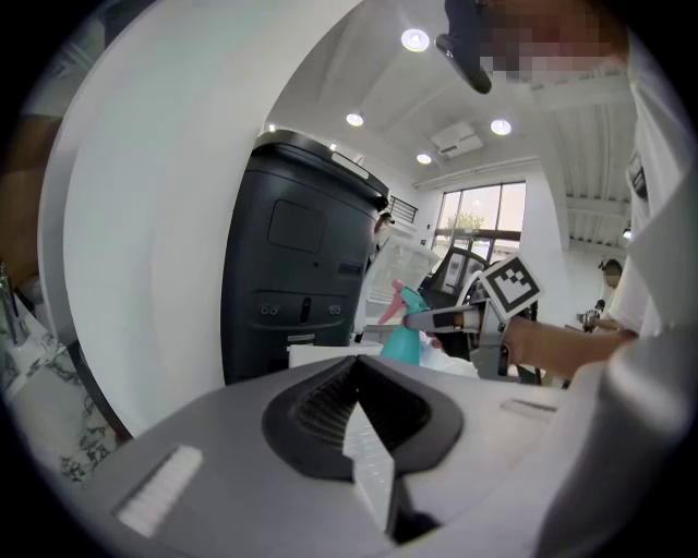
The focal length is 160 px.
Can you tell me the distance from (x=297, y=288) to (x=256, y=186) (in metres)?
0.304

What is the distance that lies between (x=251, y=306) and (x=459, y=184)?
7145 mm

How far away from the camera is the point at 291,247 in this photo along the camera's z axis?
1.446 ft

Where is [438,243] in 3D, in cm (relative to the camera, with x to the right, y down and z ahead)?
(334.2, -127.6, 584.0)

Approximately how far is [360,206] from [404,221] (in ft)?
21.567

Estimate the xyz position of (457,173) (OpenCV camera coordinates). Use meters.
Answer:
(3.527, -3.459, 4.410)

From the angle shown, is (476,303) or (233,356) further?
(233,356)

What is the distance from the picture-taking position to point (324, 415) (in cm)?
6.9

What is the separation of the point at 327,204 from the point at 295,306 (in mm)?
330

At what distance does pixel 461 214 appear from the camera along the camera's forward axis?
16.532 feet

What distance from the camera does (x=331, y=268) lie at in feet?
1.749

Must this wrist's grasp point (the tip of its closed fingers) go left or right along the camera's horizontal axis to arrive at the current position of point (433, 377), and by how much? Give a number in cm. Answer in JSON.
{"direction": "right", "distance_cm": 3.3}

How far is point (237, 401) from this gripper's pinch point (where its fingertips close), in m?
0.082

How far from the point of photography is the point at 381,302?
919mm

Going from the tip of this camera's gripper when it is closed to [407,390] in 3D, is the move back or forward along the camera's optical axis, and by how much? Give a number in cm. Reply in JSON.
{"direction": "back", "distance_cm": 4.6}

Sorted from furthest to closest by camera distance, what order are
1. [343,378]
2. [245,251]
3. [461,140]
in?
[461,140] > [245,251] > [343,378]

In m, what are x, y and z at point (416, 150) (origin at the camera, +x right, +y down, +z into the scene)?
(2.260, -4.476, 4.764)

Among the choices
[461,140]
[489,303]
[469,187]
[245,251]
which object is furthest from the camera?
[469,187]

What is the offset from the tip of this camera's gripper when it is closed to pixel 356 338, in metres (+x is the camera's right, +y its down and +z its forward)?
(0.019, 0.400, 1.040)

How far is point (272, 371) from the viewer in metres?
0.477

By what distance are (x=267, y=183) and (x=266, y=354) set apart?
50.4 centimetres

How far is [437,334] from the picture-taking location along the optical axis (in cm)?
24.0

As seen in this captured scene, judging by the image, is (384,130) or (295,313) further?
(384,130)

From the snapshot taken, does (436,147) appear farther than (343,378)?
Yes

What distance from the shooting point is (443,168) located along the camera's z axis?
4.880 m

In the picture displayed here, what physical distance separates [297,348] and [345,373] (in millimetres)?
338

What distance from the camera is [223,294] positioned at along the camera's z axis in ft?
1.212
